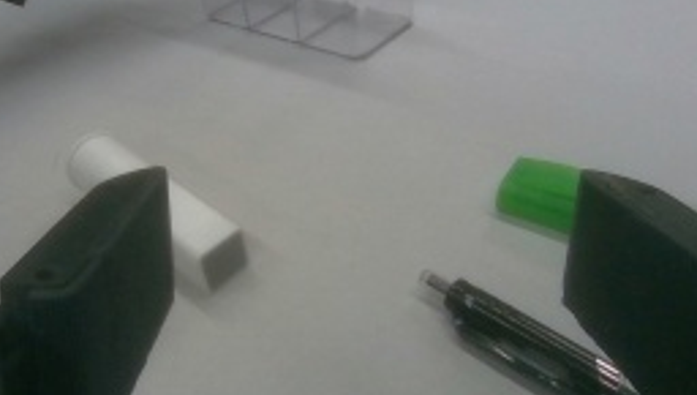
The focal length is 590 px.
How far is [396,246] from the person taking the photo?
21.6 centimetres

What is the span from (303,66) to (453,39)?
0.09m

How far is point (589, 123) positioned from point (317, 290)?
0.15m

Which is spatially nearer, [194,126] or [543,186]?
[543,186]

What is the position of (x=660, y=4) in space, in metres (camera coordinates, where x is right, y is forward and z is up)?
(0.180, 0.346, 0.112)

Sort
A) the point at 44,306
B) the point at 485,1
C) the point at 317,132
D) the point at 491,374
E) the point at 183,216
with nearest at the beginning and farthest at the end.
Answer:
1. the point at 44,306
2. the point at 491,374
3. the point at 183,216
4. the point at 317,132
5. the point at 485,1

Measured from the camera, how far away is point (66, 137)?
285 millimetres

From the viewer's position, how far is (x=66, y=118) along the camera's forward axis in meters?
0.30

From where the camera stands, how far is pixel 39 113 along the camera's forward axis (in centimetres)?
30.5

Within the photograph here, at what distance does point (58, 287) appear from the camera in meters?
0.06

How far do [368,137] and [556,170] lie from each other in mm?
84

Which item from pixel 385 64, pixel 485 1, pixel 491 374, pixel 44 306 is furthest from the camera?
pixel 485 1

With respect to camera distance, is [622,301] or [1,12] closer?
[622,301]

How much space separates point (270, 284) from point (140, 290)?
0.12 metres

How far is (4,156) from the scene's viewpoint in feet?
0.91

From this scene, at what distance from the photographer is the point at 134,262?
0.08 m

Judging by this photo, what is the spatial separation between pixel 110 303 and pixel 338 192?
172mm

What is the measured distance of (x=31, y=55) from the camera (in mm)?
358

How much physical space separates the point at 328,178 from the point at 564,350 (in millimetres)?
115

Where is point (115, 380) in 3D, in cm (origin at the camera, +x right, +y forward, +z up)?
(-3.0, 7.5, -2.3)

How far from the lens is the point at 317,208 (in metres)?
0.23

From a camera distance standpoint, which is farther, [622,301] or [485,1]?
[485,1]

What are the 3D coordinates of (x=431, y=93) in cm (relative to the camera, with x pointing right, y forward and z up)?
(4.0, 29.1, 5.1)
